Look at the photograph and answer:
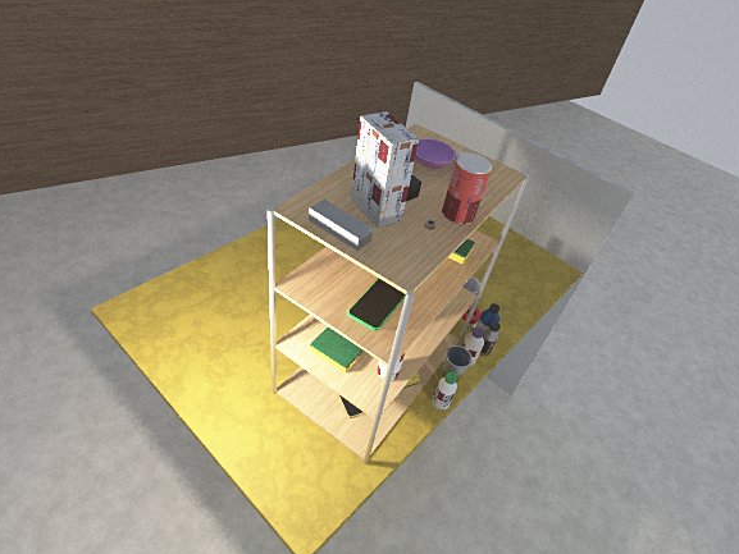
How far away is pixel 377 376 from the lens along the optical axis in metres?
1.147

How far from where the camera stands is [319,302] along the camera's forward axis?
101.8 centimetres

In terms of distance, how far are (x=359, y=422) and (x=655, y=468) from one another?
1760 mm

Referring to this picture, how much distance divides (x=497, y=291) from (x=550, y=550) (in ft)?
3.649

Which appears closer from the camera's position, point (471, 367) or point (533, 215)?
point (471, 367)

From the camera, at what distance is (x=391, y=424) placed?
1.289 meters

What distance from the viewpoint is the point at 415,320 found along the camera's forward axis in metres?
1.016

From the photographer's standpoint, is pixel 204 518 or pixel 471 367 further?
pixel 204 518

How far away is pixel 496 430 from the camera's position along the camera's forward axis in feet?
7.545

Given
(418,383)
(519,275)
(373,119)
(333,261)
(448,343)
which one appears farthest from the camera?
(519,275)

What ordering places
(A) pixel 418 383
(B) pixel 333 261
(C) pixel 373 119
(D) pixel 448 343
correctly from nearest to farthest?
(C) pixel 373 119 → (B) pixel 333 261 → (A) pixel 418 383 → (D) pixel 448 343

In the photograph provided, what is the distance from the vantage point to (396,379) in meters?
1.149

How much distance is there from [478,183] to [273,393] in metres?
0.798

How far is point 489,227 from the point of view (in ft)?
6.477

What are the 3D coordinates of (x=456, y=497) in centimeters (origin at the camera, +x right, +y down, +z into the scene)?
(36.8, 93.1, 205.6)

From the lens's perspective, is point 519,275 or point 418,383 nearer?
point 418,383

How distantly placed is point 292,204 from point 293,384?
0.609m

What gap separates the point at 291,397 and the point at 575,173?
3.986 ft

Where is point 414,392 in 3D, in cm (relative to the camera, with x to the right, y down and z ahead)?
(12.6, 32.4, 136.7)

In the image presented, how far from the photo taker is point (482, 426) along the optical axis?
230.5 centimetres

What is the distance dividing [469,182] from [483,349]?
0.749 m

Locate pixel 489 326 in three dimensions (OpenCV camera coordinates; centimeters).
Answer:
(35.5, 14.7, 142.7)

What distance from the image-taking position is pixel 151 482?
195.7 cm
